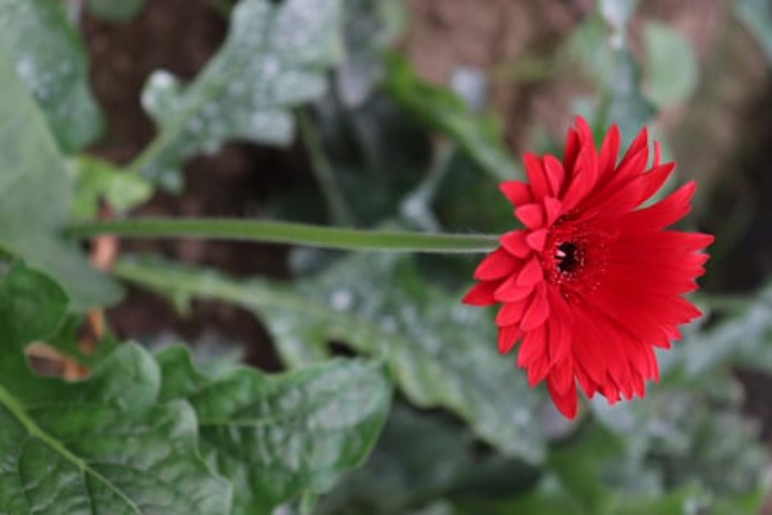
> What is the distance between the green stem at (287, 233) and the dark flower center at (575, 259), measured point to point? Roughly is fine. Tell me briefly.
About 9 centimeters.
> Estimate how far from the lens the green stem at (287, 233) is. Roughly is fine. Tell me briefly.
41 centimeters from the camera.
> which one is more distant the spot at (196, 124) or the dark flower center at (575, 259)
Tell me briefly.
The spot at (196, 124), I'd say.
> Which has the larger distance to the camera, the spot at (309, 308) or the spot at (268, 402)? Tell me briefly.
The spot at (309, 308).
